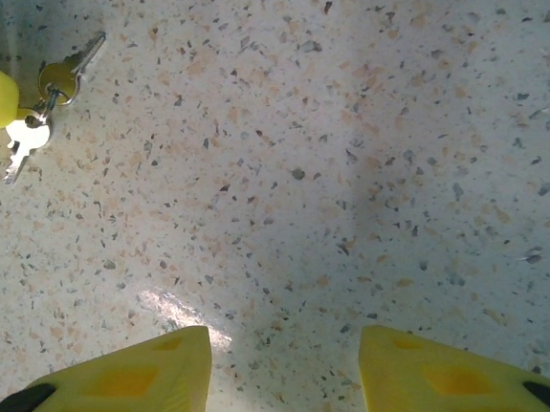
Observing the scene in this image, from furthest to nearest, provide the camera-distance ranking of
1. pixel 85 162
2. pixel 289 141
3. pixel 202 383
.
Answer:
pixel 85 162, pixel 289 141, pixel 202 383

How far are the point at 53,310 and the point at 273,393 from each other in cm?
8.3

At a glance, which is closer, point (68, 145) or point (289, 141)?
point (289, 141)

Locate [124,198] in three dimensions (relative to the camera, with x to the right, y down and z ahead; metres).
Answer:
(-0.050, -0.003, 0.124)

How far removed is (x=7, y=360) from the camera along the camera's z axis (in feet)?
0.450

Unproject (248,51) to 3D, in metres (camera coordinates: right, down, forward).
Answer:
(-0.008, -0.047, 0.113)

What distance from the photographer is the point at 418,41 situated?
9.9 centimetres

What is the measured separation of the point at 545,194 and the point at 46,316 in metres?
0.159

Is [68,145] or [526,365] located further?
[68,145]

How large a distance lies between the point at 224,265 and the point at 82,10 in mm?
103

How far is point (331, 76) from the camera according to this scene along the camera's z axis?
0.105 metres

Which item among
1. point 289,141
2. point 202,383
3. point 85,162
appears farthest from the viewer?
point 85,162

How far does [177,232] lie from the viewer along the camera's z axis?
0.118 m

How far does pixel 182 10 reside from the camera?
12.0 cm

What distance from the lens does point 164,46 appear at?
121mm

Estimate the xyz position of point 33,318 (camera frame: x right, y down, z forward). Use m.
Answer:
(-0.087, 0.041, 0.134)

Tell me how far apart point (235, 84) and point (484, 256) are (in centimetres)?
8.4

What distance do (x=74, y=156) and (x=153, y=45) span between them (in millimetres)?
47

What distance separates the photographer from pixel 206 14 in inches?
4.61

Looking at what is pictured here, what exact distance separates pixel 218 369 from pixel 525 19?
127 mm

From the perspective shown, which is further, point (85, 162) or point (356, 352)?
point (85, 162)

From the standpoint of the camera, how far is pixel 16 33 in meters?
0.140

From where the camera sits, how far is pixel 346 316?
0.103m
